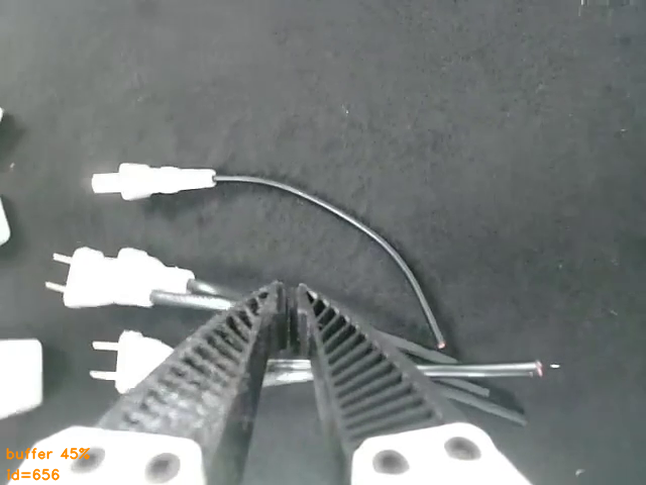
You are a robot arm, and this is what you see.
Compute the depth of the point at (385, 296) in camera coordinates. The point at (385, 296) lies at roughly 188 mm from the camera.
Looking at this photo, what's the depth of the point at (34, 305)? The point at (34, 305) is at a depth of 220 mm.
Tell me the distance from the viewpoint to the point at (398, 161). The point at (398, 161) is at a depth of 196 mm.
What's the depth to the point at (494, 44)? The z-distance from the camera to the point at (494, 44) is 196 mm.
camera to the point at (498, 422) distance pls The z-distance from the camera to the point at (498, 422) is 173 mm.
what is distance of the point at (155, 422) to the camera From the lens, the point at (155, 422) is about 81 mm away.
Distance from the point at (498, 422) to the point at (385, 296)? The distance from the point at (385, 296) to the point at (498, 422) is 62 mm.
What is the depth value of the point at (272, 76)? The depth of the point at (272, 76) is 214 mm.
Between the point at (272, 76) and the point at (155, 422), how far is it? The direct distance between the point at (155, 422) and the point at (272, 76) works out to 171 mm.
